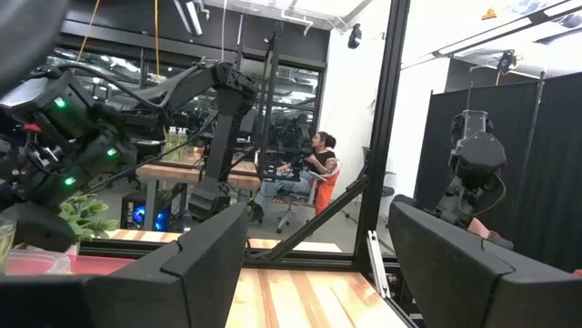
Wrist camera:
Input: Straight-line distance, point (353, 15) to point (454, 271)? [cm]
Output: 444.0
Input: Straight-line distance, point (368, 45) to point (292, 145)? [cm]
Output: 252.3
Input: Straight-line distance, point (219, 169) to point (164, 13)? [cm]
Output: 397.1
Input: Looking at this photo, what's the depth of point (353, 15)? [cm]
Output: 392.8
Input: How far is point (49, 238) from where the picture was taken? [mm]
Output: 325
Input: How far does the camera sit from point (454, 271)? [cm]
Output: 7.1
